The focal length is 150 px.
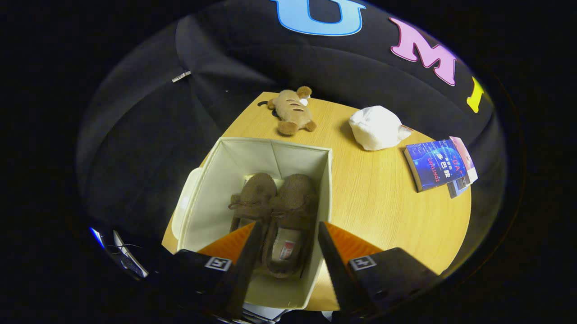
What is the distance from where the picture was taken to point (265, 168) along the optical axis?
0.974ft

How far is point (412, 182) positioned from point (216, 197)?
0.50 meters

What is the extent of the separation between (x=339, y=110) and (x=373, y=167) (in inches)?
11.14

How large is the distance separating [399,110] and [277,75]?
1.888 feet

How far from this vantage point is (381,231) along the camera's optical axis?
0.28 meters

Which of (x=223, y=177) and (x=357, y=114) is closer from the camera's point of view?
(x=223, y=177)

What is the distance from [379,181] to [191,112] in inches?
36.50

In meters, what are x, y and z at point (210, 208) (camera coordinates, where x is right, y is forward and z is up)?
(-0.138, 0.212, -0.077)

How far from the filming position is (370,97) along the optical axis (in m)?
0.48

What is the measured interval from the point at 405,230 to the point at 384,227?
7.6cm

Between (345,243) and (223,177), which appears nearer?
(345,243)

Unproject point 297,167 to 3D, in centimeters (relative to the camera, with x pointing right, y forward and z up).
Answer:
(1.0, 26.4, 0.2)

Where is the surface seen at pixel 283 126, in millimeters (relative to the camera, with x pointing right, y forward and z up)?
(-25, 398, 134)

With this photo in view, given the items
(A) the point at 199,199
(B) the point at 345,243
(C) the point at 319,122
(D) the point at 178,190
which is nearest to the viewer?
(B) the point at 345,243

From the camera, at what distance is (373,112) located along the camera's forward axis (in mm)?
328

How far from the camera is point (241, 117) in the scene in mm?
518

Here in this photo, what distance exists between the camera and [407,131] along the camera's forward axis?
0.980 ft

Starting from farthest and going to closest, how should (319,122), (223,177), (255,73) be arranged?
(255,73)
(319,122)
(223,177)

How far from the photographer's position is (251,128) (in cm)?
47.7

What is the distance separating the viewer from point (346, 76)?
43.9cm

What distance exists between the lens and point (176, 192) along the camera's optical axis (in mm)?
656

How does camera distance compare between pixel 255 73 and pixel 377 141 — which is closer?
pixel 377 141

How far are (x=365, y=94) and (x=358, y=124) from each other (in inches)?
11.45
